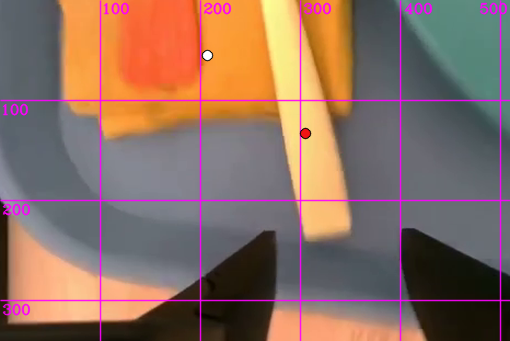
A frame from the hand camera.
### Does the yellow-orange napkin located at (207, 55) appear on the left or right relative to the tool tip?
Left.

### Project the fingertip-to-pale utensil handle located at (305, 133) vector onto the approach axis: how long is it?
2.9 cm.

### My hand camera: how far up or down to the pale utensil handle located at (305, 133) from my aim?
Up: 2.8 cm.

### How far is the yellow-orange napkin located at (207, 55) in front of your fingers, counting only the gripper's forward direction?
4.6 cm.

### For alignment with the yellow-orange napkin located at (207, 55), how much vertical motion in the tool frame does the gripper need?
Up: 5.4 cm.

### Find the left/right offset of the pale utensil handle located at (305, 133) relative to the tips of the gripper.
Left: 0.9 cm.

